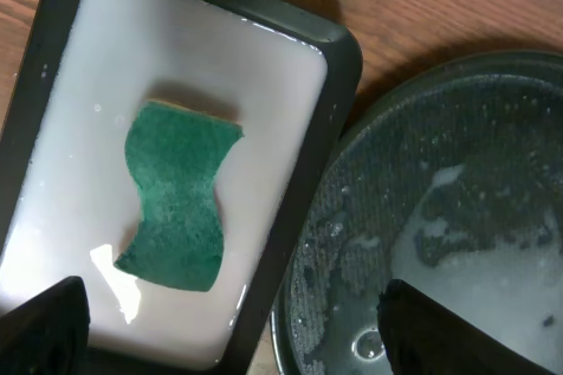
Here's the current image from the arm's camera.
Right now, the green sponge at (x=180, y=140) is 5.9 in from the gripper tips.
